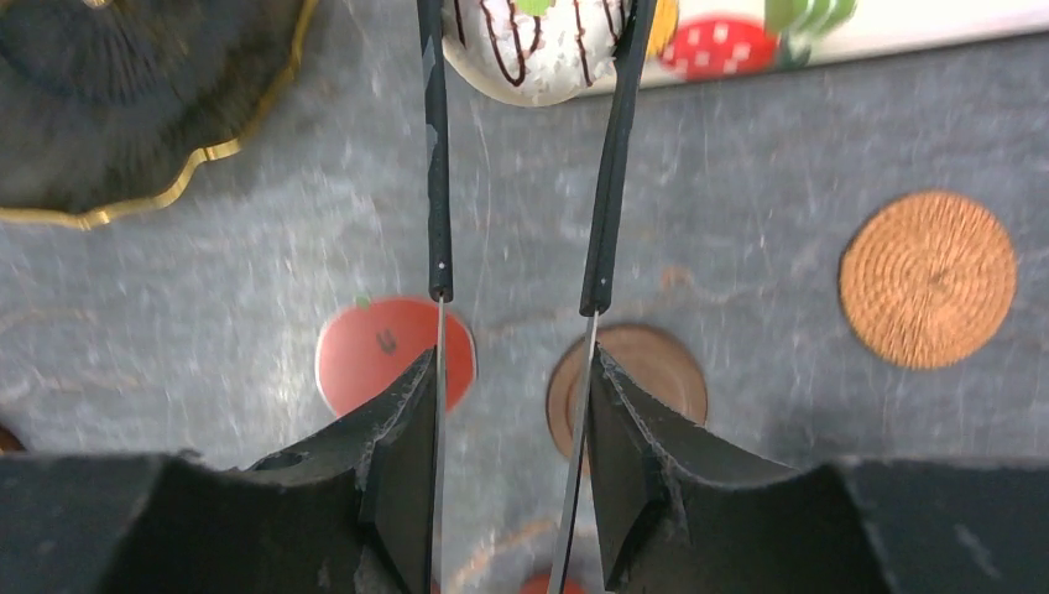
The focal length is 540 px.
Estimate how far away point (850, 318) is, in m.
0.30
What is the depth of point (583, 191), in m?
0.29
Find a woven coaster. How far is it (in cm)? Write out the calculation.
Location: (930, 256)
Endpoints: (865, 344), (992, 217)
Span in the image = sqrt((992 - 865)^2 + (344 - 217)^2) = 180 px
True span: about 9.9 cm
Depth = focal length * true span / span in the image = 540 * 9.9 / 180 = 29.7 cm
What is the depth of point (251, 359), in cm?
29.3
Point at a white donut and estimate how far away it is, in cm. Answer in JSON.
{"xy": [530, 58], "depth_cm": 16.6}
